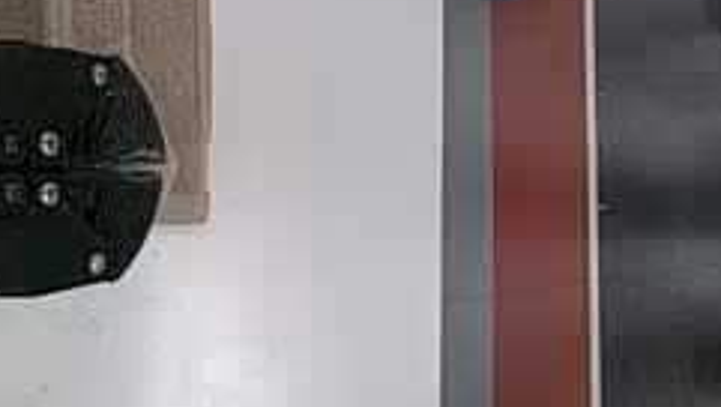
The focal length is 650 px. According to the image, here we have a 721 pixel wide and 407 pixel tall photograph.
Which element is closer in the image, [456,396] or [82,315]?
[82,315]

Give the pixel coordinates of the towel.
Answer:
[172,1]

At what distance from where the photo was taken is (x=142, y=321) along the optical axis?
30.1 cm

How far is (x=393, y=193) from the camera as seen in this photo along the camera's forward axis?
0.44 m

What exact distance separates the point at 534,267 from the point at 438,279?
2.06m

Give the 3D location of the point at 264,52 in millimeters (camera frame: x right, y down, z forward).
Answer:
(-52, -83, 353)

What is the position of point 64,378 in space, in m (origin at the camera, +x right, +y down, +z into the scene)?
(-0.122, 0.072, 0.275)

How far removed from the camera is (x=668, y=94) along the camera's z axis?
3.92m

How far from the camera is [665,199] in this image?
148.61 inches

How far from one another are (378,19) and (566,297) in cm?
243.8

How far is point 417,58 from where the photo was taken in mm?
460

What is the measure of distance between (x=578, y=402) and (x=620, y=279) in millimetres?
731

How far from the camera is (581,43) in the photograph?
2.85 metres

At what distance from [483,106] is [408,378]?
1809mm

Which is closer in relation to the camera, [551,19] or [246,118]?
[246,118]

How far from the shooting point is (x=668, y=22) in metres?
3.98

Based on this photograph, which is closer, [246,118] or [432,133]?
[246,118]

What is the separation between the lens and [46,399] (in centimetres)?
26.9
